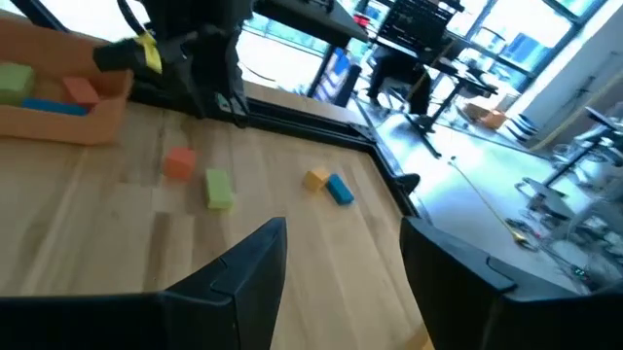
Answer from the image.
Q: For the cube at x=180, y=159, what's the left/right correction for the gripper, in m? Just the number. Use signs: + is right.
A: -0.189
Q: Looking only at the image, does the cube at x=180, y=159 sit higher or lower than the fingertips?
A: higher
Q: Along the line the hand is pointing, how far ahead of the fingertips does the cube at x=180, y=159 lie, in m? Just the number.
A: 0.291
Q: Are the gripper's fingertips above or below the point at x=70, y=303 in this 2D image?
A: above
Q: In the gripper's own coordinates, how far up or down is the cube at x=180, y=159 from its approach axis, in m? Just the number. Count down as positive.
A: 0.067
